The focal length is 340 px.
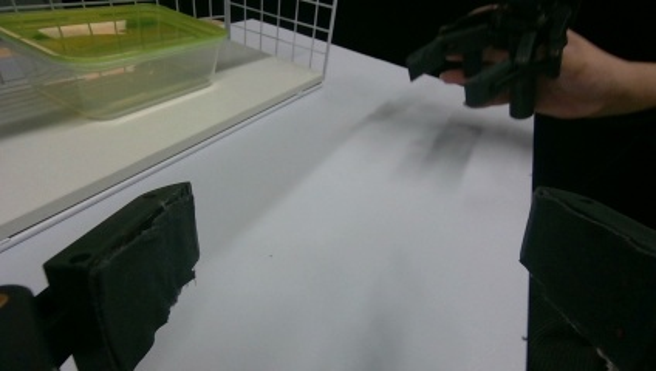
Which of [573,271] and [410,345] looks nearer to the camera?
[573,271]

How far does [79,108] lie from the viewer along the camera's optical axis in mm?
245

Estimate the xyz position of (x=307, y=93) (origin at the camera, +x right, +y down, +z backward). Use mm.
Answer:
(-24, -106, -387)

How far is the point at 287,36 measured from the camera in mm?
556

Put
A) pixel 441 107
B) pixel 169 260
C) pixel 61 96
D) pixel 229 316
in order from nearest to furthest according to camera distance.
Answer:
pixel 169 260 → pixel 229 316 → pixel 61 96 → pixel 441 107

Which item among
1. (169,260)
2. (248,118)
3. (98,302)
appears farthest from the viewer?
(248,118)

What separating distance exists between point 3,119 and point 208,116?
0.441 feet

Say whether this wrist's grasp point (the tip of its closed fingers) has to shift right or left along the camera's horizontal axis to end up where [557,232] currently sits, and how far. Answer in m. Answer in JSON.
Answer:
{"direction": "right", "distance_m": 0.045}

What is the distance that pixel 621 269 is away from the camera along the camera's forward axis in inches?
2.58

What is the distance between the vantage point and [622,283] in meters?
0.065

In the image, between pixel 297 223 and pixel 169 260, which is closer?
pixel 169 260

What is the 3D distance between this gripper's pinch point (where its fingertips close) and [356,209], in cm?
13.0

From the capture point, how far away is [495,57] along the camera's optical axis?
32.5 cm

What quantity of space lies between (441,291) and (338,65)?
377 millimetres

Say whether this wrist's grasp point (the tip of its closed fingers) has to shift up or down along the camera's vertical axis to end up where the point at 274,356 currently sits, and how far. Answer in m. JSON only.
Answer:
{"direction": "down", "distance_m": 0.070}

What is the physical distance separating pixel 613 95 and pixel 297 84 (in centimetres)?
31.7

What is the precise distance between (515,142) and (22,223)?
43.1 centimetres

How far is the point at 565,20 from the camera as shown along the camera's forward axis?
0.271 metres

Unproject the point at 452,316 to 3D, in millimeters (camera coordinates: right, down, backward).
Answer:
(69, 72, -184)

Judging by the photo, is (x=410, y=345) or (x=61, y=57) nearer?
(x=410, y=345)

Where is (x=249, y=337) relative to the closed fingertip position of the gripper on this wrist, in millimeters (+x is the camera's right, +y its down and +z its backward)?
(-46, 64, -43)

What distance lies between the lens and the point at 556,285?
0.261ft

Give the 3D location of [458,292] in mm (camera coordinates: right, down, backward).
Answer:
(77, 63, -198)

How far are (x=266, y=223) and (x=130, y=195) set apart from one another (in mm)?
90

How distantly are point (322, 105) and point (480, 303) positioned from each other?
25.4cm

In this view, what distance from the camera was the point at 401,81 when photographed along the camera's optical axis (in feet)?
1.575

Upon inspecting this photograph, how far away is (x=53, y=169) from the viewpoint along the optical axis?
20.3 centimetres
